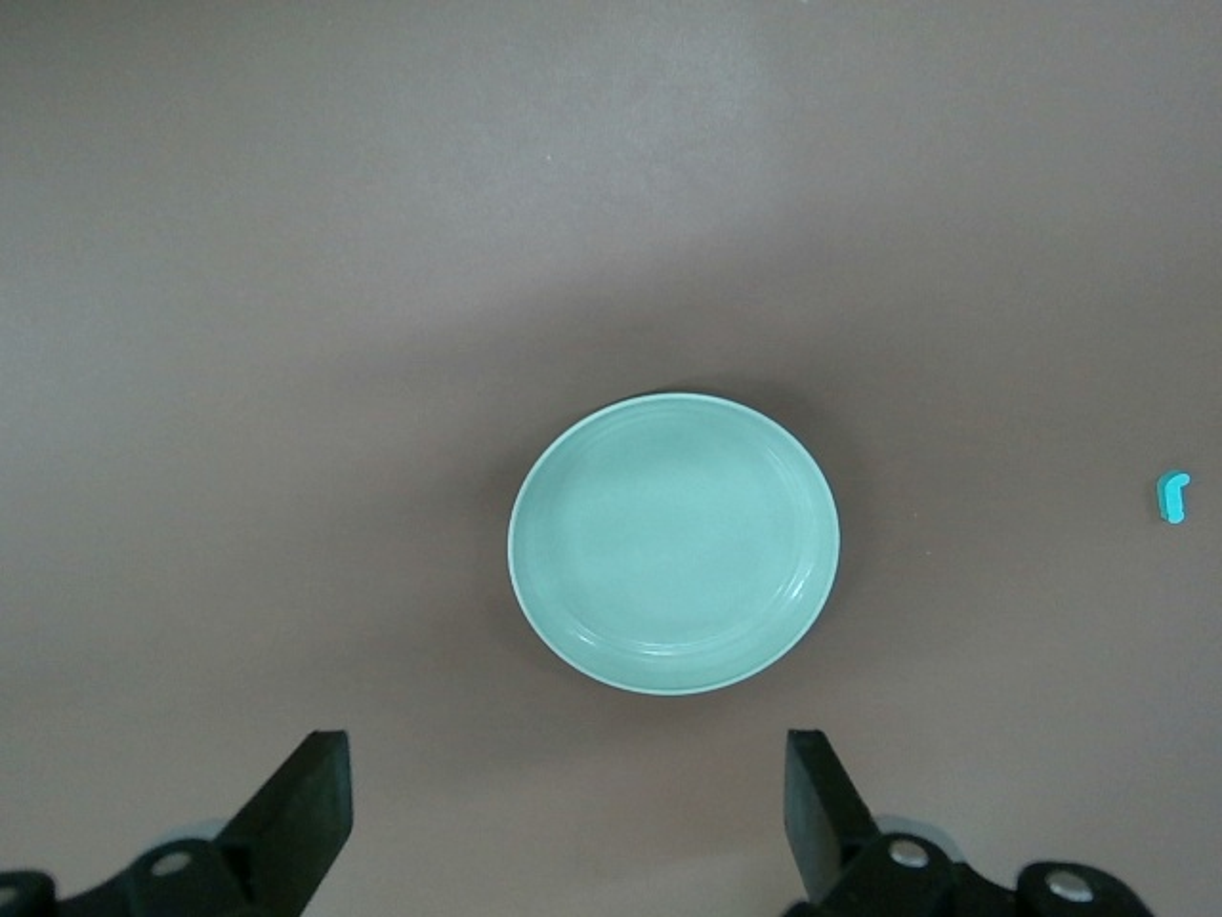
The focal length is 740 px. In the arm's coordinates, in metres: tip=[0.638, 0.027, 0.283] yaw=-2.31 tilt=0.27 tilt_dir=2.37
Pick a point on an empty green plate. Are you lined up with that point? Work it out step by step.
Empty green plate: pixel (673, 545)
Going straight down, the gripper lands at: (601, 410)
Offset right in the picture ≈ 0.041 m
Offset up in the picture ≈ -0.093 m
Picture right, in the arm's axes = (cos(yaw), sin(yaw)) = (cos(-2.31), sin(-2.31)) = (-0.674, -0.739)
Picture up, in the arm's axes = (-sin(yaw), cos(yaw)) = (0.739, -0.674)
Move = offset right × picture right + offset up × picture up = 0.041 × (-0.674, -0.739) + (-0.093) × (0.739, -0.674) = (-0.096, 0.032) m
New position = tip + move = (0.638, 0.027) + (-0.096, 0.032) = (0.542, 0.059) m
Distance to move = √((-0.096)² + 0.032²) = 0.101 m
Lined up (within 0.02 m)? 0.101 ≥ 0.02, so no
